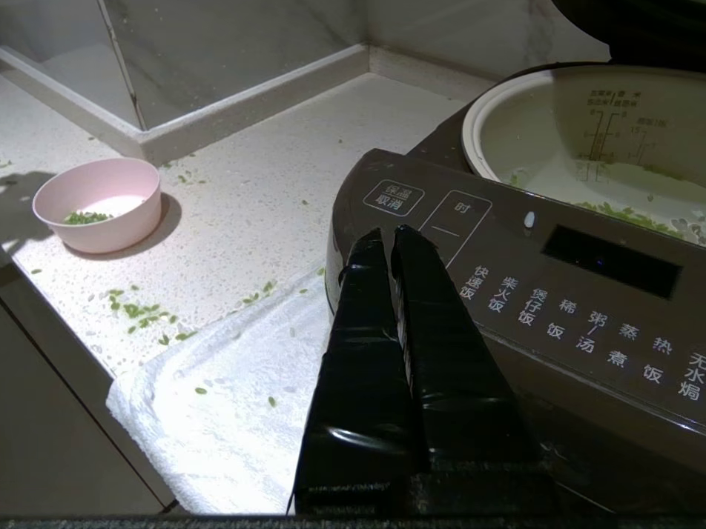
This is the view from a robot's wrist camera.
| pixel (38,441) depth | 67.7 centimeters |
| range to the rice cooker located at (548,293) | 15.6 centimeters |
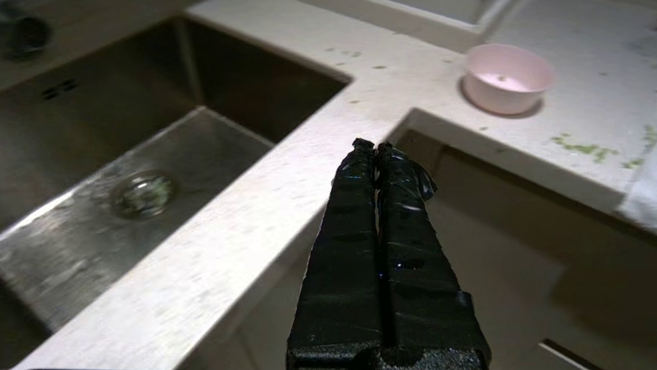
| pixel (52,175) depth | 65.3 centimeters |
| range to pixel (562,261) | 54.5 centimeters |
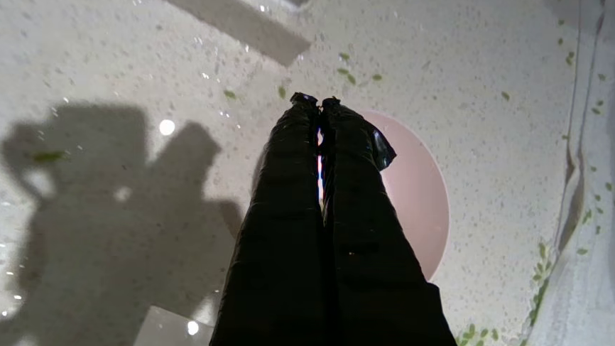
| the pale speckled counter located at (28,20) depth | 28.2 centimeters |
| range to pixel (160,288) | 29.0 centimeters |
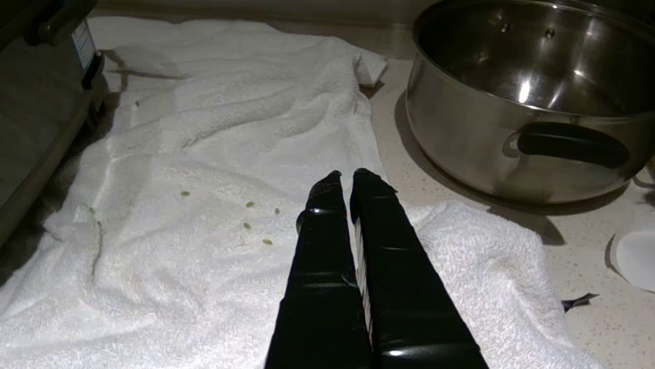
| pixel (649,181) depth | 48.8 centimeters |
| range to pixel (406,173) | 48.3 centimeters |
